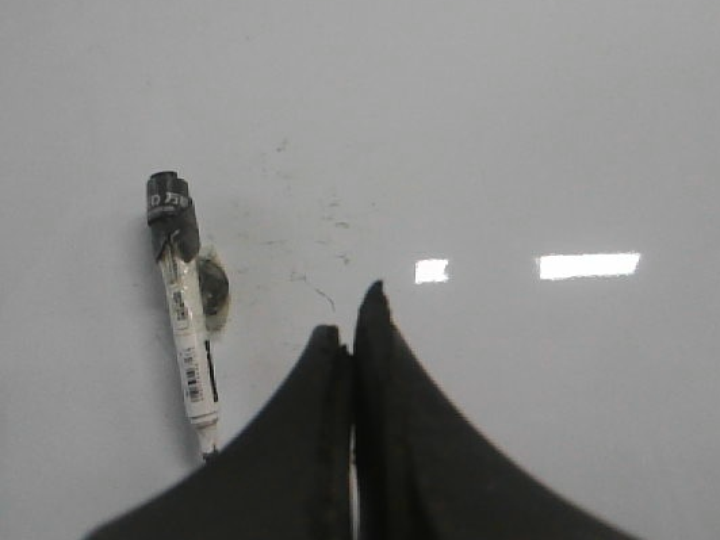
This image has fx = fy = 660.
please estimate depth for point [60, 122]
33.9 cm.
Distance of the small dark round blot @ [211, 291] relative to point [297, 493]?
26.0 cm.
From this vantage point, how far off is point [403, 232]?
33.5 cm.
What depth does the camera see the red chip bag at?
I don't see any red chip bag in this image.
